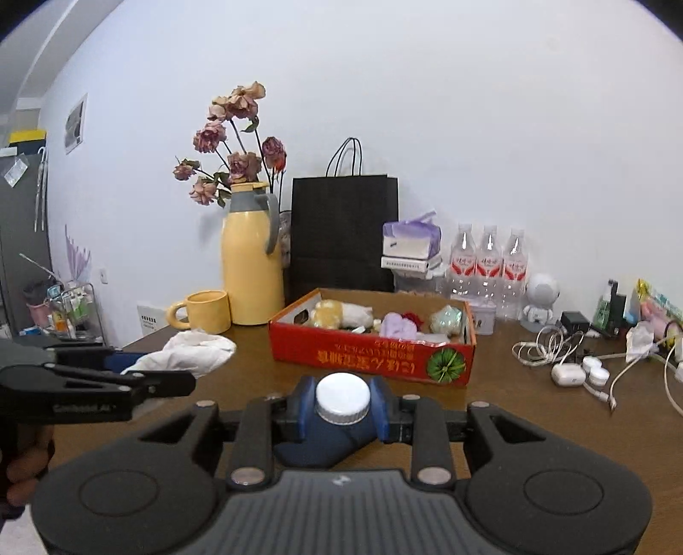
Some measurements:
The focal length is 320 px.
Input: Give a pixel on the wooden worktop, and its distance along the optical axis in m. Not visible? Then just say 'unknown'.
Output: (514, 390), 0.42 m
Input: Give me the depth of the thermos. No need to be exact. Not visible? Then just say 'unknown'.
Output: 0.64 m
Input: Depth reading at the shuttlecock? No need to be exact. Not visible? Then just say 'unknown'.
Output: unknown
